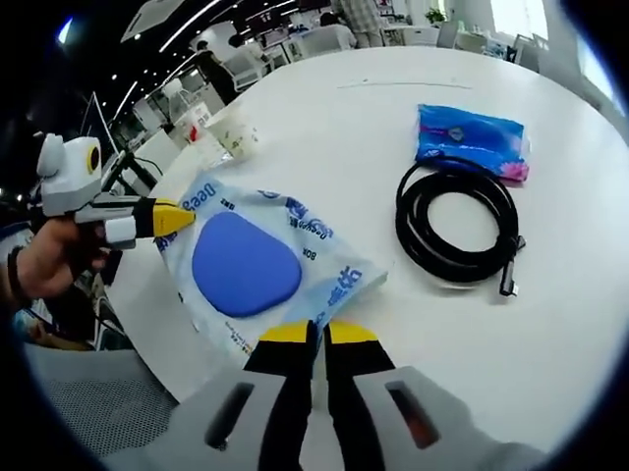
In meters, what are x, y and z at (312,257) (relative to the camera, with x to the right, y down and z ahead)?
(-0.003, 0.016, 0.135)

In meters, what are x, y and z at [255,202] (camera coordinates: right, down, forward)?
(-0.054, -0.026, 0.175)

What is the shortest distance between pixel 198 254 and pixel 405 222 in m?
0.176

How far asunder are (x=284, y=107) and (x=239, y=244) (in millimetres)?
341

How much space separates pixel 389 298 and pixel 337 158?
157 mm

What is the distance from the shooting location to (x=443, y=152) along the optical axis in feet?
0.525

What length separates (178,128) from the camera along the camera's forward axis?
0.789 feet

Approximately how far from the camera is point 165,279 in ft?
0.671

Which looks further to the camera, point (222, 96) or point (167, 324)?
point (222, 96)

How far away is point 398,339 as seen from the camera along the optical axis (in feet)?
0.356

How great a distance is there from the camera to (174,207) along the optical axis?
0.168 m

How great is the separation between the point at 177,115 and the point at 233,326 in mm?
301

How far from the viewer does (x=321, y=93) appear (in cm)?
35.9

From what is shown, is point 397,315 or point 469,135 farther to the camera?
point 469,135

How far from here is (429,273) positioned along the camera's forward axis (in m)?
0.120

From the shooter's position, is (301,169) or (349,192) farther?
(301,169)

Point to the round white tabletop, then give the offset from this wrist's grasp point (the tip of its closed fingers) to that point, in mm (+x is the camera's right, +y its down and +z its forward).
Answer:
(325, 137), offset (0, -178, 122)

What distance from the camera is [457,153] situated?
154 millimetres
